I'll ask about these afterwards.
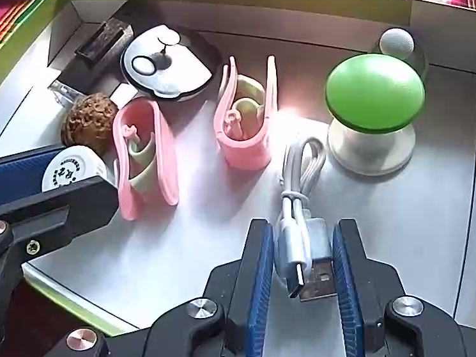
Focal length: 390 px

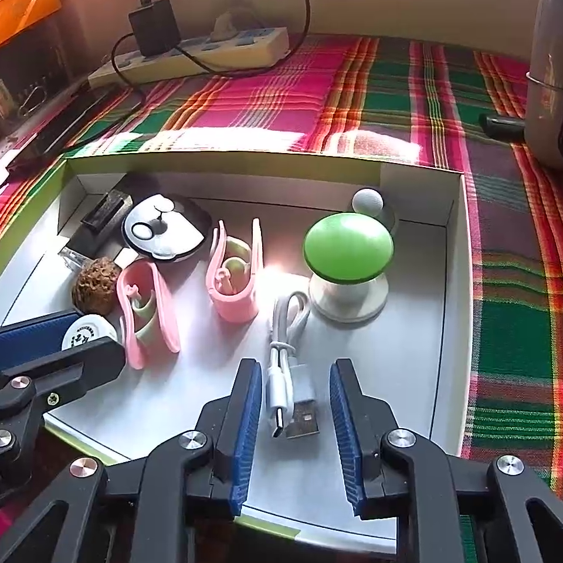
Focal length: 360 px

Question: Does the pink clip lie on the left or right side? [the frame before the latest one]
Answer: left

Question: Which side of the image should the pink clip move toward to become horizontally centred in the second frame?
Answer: right

